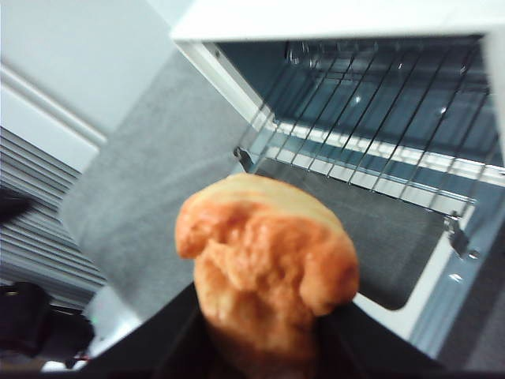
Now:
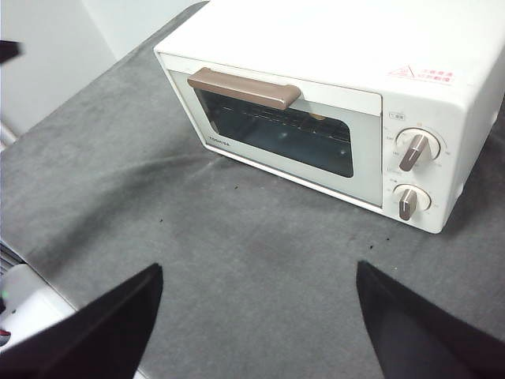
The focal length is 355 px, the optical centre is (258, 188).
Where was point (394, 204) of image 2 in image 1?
out of view
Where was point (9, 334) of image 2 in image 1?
hidden
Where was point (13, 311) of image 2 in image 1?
[102, 338]
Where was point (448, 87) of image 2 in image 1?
out of view
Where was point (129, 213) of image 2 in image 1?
hidden
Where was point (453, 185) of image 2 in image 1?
out of view
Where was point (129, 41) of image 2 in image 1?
hidden
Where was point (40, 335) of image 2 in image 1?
on the gripper
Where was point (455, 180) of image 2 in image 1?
out of view
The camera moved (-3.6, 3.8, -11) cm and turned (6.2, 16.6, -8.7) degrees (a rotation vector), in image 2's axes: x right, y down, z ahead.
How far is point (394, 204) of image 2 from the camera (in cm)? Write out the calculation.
Same point in image 1: out of view, so can't triangulate
Depth by eye: about 38.7 cm
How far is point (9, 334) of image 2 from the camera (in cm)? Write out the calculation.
Same point in image 1: hidden, so can't triangulate
Depth by eye: about 47.2 cm
